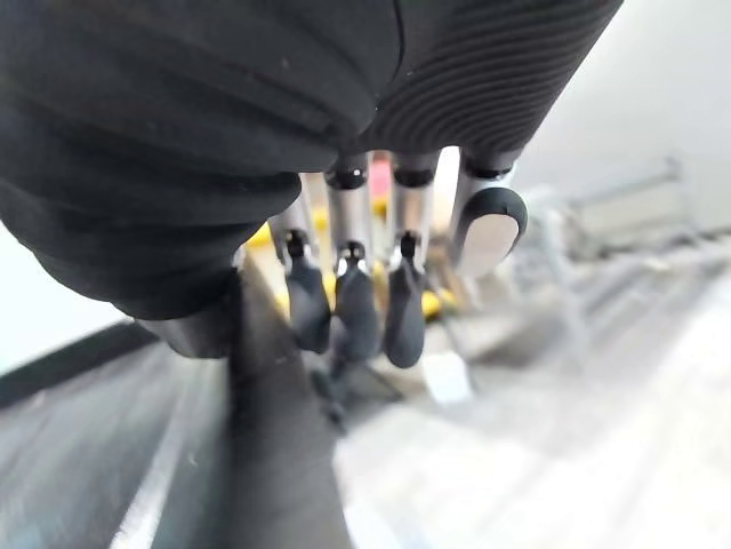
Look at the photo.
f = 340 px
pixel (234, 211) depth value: 0.063 m
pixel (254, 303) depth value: 0.093 m
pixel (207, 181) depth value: 0.056 m
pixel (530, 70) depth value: 0.061 m
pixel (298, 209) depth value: 0.116 m
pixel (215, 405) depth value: 0.067 m
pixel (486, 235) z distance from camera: 0.109 m
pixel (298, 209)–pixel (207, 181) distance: 0.061 m
